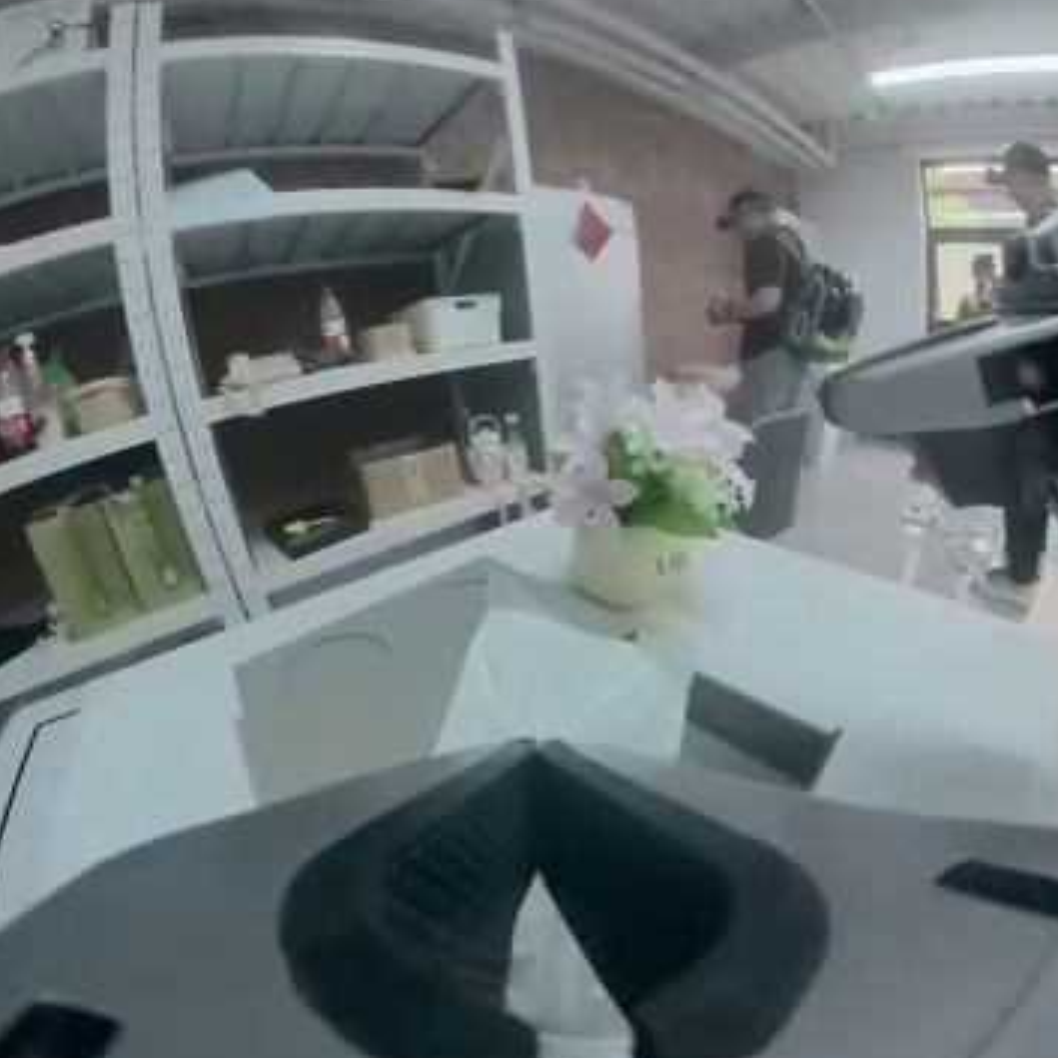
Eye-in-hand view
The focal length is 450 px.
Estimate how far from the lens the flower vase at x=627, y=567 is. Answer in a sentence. The depth of the flower vase at x=627, y=567 is 39.0 cm.
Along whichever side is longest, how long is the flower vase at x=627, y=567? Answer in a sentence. The object referred to as the flower vase at x=627, y=567 is roughly 10.9 cm long.
